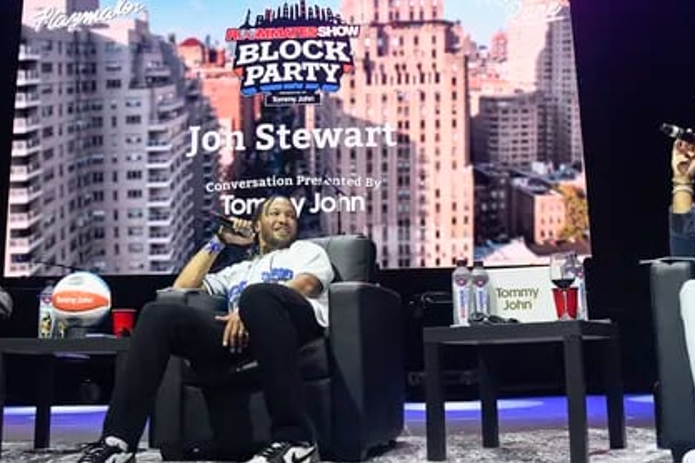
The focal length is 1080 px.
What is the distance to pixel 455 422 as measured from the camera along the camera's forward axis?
5000 millimetres

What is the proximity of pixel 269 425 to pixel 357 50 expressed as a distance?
3294mm

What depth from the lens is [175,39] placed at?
6.29m

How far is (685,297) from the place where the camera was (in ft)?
9.18

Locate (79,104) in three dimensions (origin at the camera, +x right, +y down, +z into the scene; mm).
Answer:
(-1578, -751, 6350)

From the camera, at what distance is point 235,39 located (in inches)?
246

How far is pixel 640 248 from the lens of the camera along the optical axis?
21.0ft

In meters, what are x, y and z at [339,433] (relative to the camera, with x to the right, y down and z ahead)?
(-0.02, 0.61, 3.33)

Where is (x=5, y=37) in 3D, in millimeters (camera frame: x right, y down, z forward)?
(-2070, -1177, 6519)

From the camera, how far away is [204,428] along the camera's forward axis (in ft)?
11.3

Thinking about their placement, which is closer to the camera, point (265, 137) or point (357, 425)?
point (357, 425)

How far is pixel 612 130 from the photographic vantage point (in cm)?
645

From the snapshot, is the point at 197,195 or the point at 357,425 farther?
the point at 197,195

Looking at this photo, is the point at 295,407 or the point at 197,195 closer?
the point at 295,407

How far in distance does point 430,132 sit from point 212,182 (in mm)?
1298

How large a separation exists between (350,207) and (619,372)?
109 inches

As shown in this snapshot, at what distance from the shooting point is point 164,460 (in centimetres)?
350

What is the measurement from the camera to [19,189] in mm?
6331

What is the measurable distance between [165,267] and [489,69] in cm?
219

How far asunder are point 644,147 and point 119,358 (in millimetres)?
3983

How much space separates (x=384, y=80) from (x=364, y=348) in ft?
10.4
